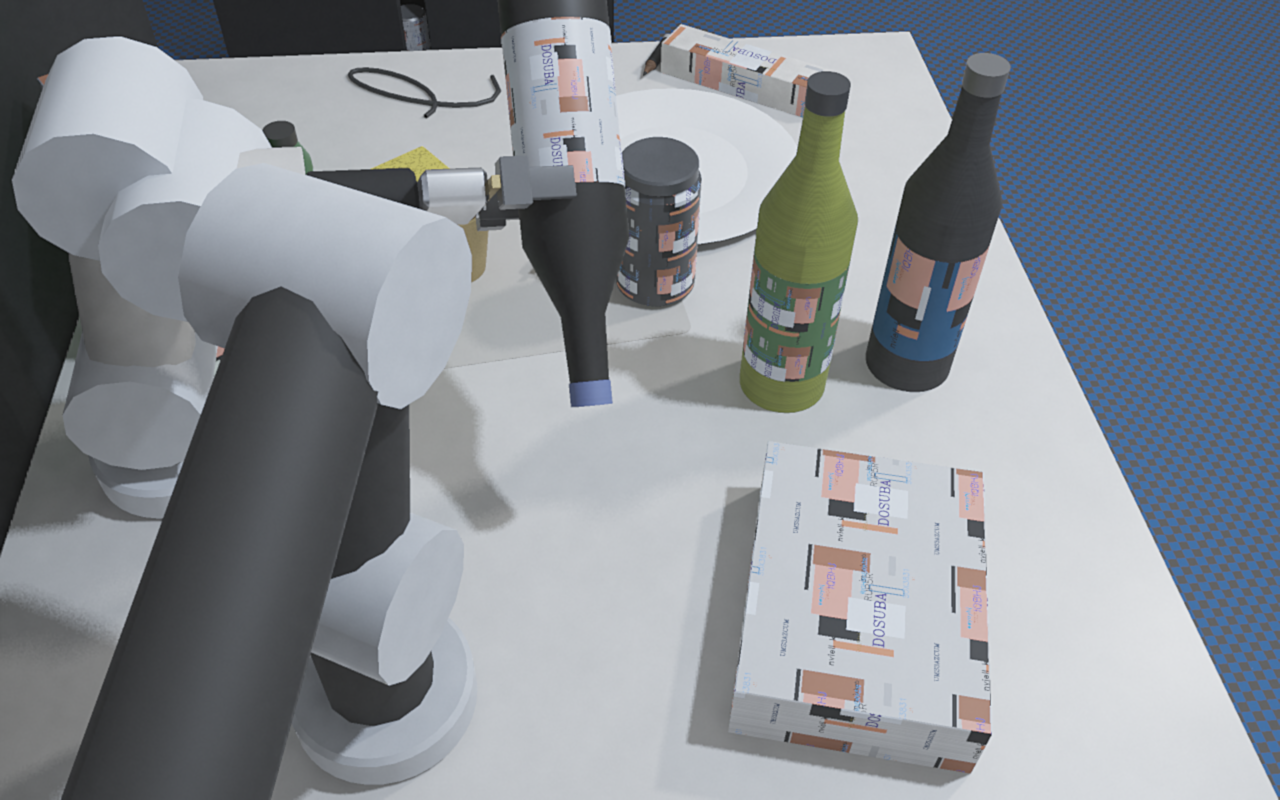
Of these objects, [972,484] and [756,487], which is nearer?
[972,484]

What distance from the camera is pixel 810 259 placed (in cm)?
85.3

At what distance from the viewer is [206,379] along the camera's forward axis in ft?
2.813

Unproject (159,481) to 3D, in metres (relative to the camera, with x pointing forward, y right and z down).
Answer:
(0.880, -0.370, 0.063)

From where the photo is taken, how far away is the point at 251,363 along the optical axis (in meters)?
0.500

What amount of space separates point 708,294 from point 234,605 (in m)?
0.698

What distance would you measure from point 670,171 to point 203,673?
646 mm

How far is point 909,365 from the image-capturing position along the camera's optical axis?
0.977 meters

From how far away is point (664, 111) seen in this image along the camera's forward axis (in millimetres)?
1263

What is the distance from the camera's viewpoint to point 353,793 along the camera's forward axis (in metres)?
0.754

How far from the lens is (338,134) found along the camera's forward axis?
4.081 feet

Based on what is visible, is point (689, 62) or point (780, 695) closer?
point (780, 695)

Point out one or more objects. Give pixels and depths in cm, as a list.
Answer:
- box [737,69]: 127.8 cm

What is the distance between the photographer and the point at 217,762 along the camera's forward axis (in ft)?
1.376

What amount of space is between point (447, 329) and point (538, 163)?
8.82 inches

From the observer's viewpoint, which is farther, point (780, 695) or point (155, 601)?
point (780, 695)

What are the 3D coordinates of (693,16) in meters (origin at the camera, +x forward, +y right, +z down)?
(2.851, 0.134, -0.958)

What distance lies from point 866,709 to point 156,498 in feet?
1.804
